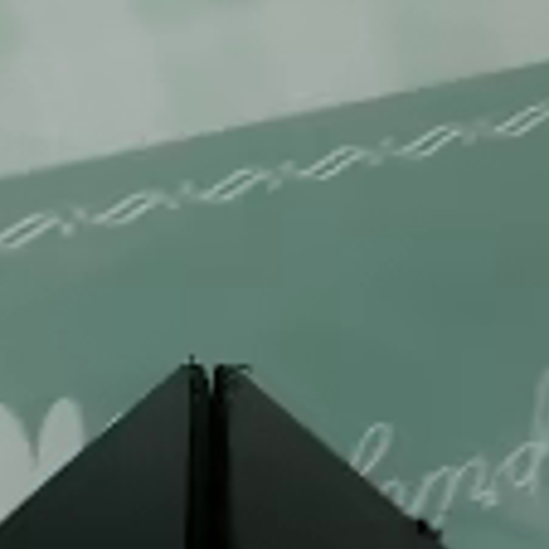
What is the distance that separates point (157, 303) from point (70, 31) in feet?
0.296

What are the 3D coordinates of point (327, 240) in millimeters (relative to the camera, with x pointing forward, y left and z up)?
(384, -17, 11)

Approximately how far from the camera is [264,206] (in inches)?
14.90

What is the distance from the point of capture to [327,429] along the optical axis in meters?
0.390

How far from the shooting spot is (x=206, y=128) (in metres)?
0.372

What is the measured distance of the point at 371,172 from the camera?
0.386 metres

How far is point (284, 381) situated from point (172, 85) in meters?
0.103

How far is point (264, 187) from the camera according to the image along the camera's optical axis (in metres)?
0.378

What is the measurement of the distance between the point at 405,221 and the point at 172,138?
0.271 feet

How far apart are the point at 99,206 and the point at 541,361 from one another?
0.159 m

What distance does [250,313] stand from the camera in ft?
1.248

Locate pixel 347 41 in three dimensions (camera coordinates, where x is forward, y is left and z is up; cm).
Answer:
(38.1, -2.4, 7.6)

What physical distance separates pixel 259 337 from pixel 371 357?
0.039 metres

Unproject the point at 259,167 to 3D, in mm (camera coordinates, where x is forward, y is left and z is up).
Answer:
(377, 5, 35)

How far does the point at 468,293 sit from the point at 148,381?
0.366ft

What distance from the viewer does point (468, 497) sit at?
0.399 meters

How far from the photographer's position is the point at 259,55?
374 mm

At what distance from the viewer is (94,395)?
14.60 inches
